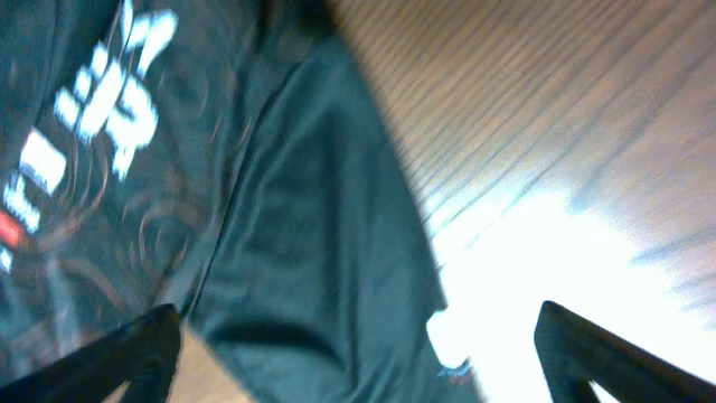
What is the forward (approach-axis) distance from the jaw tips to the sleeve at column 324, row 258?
4.3 inches more.
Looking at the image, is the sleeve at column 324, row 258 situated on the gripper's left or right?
My answer: left.
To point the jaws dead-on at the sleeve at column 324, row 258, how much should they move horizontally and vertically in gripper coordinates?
Shift 0.7 inches to the left and 1.9 inches down.
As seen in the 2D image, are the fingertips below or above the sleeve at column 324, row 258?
The fingertips appear below the sleeve at column 324, row 258 in the 2D image.
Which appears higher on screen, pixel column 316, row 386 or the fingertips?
In the picture, the fingertips appear higher than pixel column 316, row 386.
